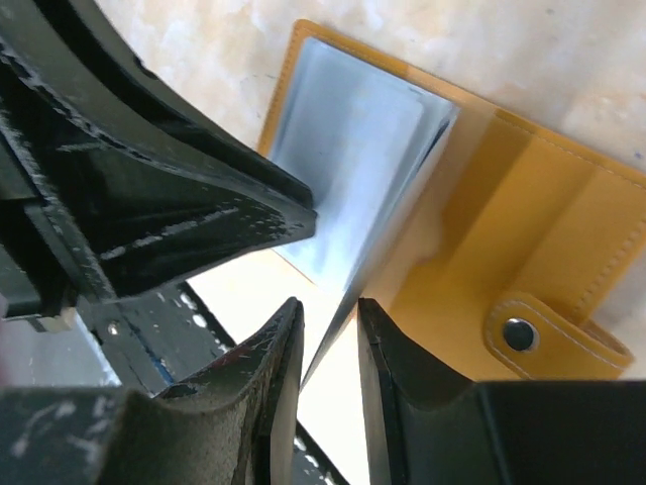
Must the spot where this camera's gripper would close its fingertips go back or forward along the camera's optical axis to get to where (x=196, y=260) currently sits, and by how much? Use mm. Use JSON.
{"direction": "forward", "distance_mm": 20}

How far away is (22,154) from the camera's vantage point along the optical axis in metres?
0.112

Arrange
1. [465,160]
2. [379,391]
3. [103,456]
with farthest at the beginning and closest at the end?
[465,160]
[379,391]
[103,456]

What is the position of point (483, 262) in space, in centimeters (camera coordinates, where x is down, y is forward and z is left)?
(0.7, 15.3, -5.8)

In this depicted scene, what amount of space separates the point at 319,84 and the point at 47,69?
0.108 metres

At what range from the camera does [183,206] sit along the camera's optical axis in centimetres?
15.3

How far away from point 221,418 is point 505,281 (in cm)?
12.7

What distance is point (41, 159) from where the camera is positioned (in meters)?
0.116

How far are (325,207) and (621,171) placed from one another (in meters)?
0.110

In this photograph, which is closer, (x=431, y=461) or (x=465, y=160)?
(x=431, y=461)

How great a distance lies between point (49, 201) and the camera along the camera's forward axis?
123 millimetres

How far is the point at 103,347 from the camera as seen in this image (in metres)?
0.350

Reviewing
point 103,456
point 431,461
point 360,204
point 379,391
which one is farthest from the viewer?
point 360,204

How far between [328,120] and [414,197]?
0.051 m

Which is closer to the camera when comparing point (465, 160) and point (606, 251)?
point (606, 251)

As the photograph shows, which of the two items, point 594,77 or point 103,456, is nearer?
point 103,456

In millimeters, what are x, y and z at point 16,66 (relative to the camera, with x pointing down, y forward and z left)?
(-39, 98, 67)

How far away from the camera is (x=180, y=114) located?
0.496 ft

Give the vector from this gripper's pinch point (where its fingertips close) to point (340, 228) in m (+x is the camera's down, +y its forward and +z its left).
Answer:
(-0.027, 0.041, -0.005)

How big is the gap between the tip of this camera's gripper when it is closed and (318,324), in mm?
67

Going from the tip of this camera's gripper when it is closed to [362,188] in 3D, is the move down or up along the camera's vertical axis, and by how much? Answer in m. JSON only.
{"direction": "up", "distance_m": 0.043}

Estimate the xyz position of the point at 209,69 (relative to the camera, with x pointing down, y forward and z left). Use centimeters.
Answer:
(-9.5, 24.3, 6.2)

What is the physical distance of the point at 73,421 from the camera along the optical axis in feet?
0.107

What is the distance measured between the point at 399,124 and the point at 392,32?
0.123 ft

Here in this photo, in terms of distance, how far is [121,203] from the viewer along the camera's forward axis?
0.146 meters

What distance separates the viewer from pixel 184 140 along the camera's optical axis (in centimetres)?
15.5
